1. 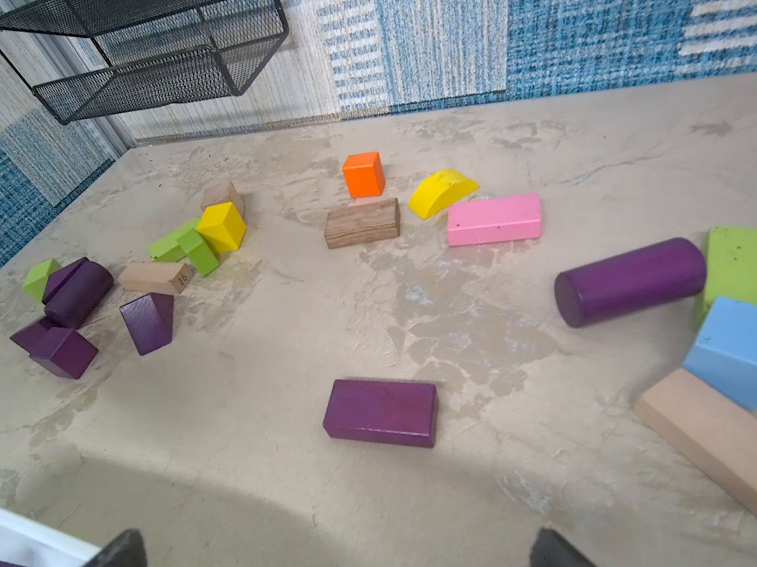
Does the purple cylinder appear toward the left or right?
Right

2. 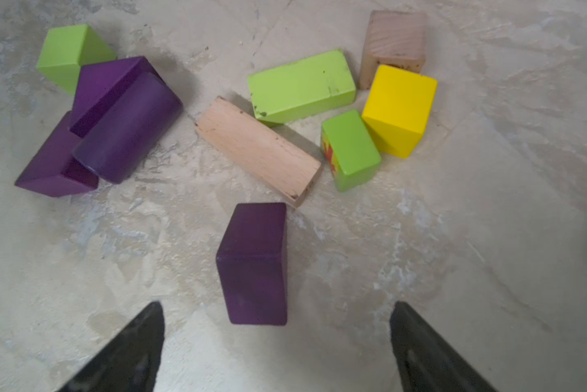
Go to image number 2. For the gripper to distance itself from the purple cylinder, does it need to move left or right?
Right

